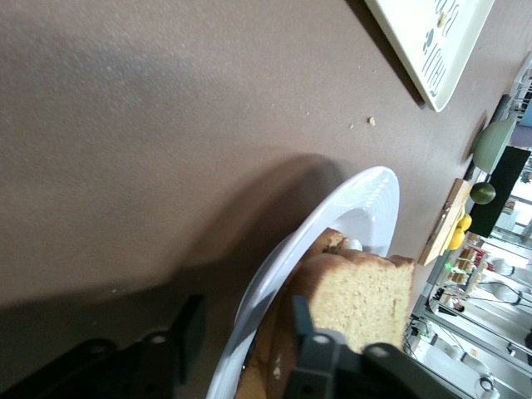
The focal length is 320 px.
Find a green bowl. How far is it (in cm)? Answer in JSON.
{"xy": [492, 140], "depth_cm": 74.2}
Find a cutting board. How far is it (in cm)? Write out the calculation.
Pixel: (450, 215)
Edges: (428, 263), (465, 181)
Apparent span = √((465 - 428)² + (263 - 181)²) = 90 px
True span ≈ 23.8 cm
Depth = focal length · true span / apparent span = 320 · 23.8 / 90 = 84.6 cm
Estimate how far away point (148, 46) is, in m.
0.096
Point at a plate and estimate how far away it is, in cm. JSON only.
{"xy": [361, 208], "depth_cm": 21.5}
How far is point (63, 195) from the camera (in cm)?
9.3
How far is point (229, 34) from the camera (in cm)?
11.6
